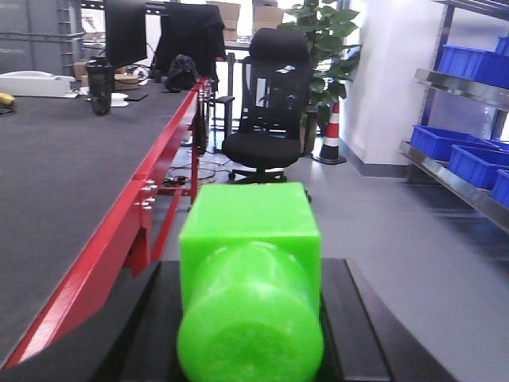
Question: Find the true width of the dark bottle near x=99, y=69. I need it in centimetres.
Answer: 8.6 centimetres

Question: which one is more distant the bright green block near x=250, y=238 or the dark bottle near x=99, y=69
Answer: the dark bottle

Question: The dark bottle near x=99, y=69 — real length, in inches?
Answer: 7.7 inches

